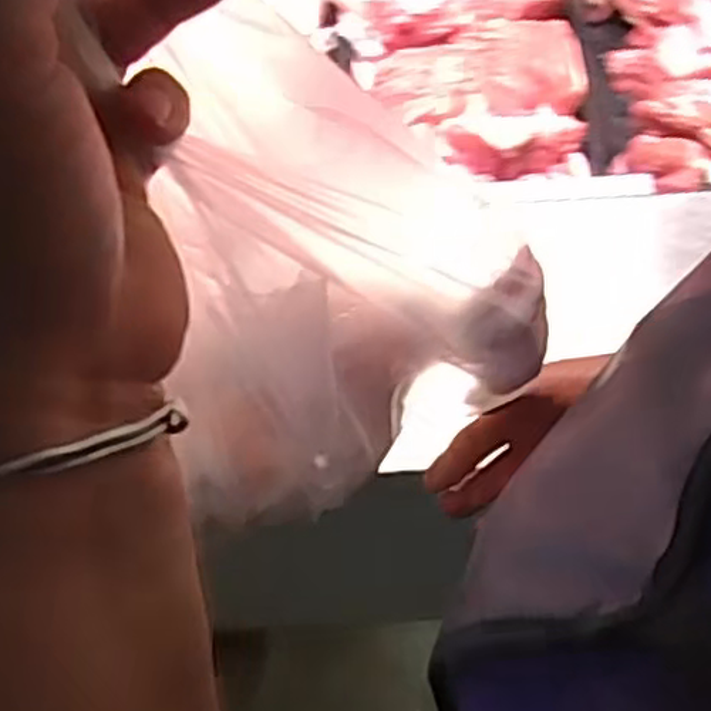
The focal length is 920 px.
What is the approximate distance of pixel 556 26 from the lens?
113.6 centimetres

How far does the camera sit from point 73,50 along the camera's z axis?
0.213m

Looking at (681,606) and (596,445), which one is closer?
(681,606)

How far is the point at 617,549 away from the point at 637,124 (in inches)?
34.68

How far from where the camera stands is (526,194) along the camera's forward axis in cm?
74.5

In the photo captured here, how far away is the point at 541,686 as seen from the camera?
235mm

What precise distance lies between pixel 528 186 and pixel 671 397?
48.1 centimetres

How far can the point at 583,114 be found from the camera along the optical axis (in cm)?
107.6

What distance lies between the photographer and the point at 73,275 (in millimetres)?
157

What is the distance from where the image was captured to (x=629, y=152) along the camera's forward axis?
40.26 inches

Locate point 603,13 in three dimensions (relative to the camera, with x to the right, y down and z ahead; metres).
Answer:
(0.337, -0.463, 1.185)

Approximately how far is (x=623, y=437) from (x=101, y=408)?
177 mm

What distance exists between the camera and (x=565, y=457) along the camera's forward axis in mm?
300

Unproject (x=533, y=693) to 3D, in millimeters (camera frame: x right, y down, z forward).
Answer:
(46, 85, 238)

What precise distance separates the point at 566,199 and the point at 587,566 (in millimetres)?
534

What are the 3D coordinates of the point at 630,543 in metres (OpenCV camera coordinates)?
(0.073, 0.049, 0.243)

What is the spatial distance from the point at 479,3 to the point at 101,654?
113.6 centimetres

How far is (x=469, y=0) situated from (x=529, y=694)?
1.087m

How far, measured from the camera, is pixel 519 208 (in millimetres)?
740
